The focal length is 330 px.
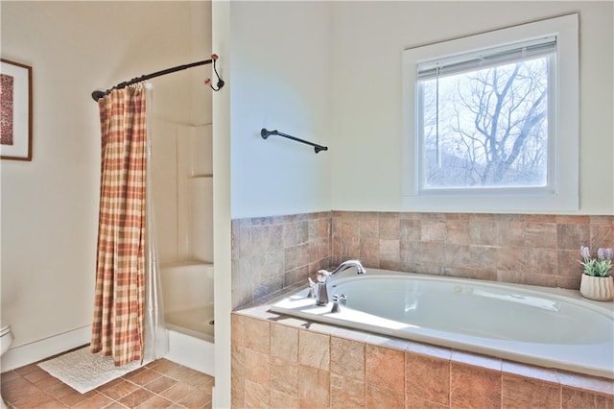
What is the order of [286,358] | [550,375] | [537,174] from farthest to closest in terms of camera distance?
1. [537,174]
2. [286,358]
3. [550,375]

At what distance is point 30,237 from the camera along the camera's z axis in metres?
2.16

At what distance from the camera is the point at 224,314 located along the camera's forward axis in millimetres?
1633

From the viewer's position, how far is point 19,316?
2.10 metres

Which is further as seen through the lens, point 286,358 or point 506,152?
point 506,152

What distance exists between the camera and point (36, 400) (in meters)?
1.74

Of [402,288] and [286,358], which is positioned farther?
[402,288]

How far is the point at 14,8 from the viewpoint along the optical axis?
208cm

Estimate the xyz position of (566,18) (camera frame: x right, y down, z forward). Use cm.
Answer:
(148, -106, 187)

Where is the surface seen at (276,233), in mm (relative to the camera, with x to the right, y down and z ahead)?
(-179, 173, 1940)

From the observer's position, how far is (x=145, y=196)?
6.51 feet

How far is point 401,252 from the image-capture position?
238 cm

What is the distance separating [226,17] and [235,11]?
6 centimetres

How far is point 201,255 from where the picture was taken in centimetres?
278

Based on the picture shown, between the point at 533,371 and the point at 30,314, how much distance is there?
278 cm

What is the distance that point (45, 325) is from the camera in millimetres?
2221

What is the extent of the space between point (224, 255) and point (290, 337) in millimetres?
511

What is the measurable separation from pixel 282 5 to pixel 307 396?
6.96 feet

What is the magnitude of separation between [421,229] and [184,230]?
1.94 metres

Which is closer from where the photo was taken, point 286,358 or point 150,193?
point 286,358

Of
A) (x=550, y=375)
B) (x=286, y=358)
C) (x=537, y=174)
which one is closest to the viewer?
(x=550, y=375)

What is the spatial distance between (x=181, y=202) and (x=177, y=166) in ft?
1.01

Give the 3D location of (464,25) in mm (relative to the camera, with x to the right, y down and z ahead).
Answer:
(1039, -1178, 2156)
